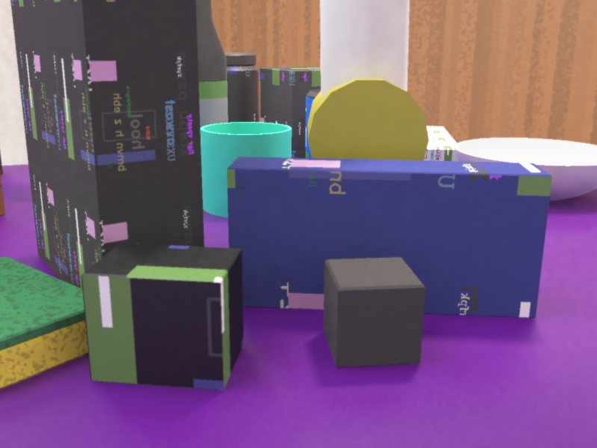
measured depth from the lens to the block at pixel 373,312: 12.9 inches
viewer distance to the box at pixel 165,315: 12.0 inches
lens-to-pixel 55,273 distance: 18.1 inches
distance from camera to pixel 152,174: 14.3 inches
